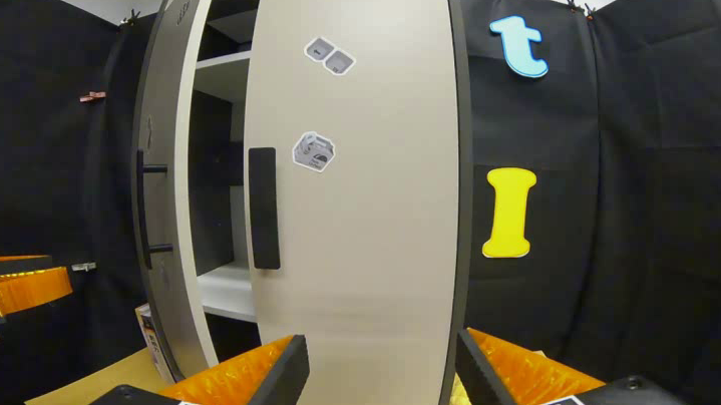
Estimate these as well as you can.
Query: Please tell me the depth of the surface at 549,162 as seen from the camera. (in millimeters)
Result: Around 850 mm.
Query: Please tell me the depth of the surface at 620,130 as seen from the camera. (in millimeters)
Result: Around 728 mm.
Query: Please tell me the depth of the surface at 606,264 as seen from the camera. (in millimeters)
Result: Around 781 mm.
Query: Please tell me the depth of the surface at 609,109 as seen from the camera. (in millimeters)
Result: Around 756 mm.
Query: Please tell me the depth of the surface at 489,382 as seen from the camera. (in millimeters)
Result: Around 92 mm.
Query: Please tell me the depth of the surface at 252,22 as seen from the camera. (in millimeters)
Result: Around 583 mm.
